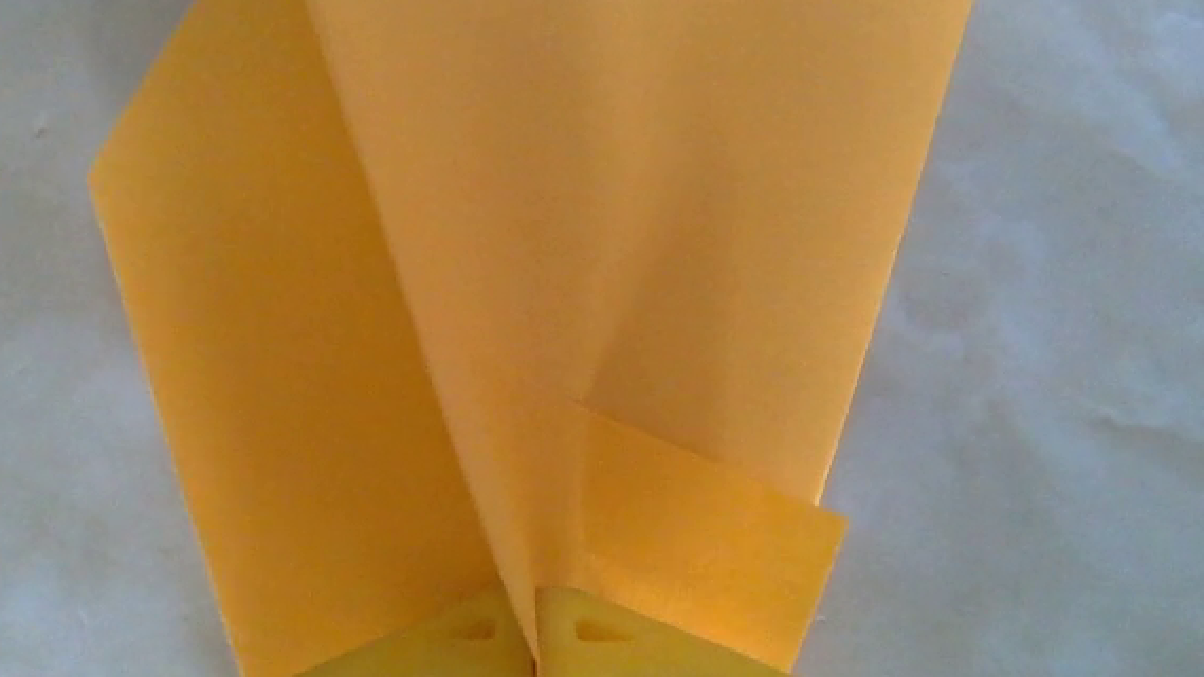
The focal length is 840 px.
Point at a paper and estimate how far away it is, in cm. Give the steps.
Pixel: (561, 229)
Endpoints: (108, 243), (896, 243)
Size in the image = 896 - 108 = 788 px
Real size ~ 10.2 cm
Depth = focal length * real size / size in the image = 840 * 10.2 / 788 = 10.9 cm
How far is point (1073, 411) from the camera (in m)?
0.110
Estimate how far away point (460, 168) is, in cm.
10.7
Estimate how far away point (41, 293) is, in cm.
9.9
